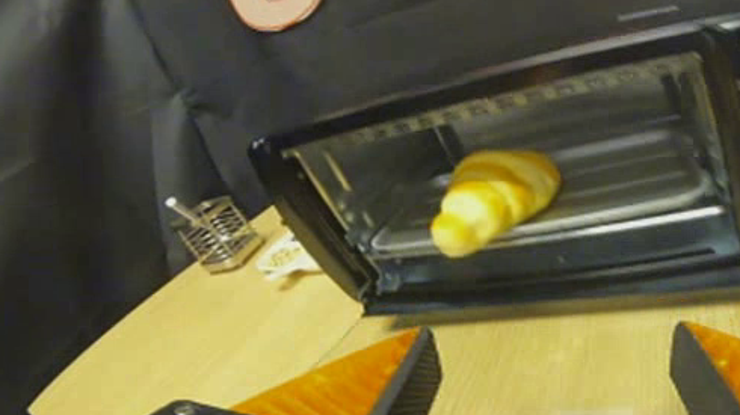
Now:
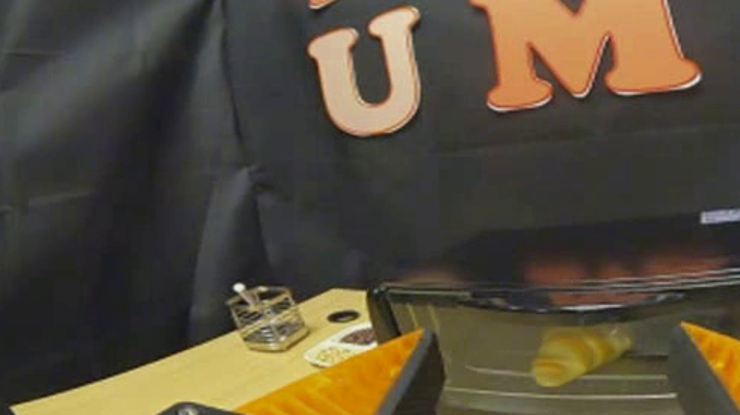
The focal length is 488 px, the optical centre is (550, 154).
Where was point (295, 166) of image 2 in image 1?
[224, 81]
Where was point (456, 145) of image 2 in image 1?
[371, 15]
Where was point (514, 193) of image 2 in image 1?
[434, 54]
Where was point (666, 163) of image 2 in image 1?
out of view
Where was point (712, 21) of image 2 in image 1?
out of view
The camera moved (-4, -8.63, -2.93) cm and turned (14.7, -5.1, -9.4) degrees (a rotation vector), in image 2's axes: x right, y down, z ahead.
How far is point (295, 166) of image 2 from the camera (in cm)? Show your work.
Same point in image 1: (224, 81)
Lens distortion: too large to triangulate
Estimated depth ~ 101.0 cm
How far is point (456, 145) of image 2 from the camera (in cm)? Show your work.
Same point in image 1: (371, 15)
Lens distortion: too large to triangulate
Estimated depth ~ 87.2 cm
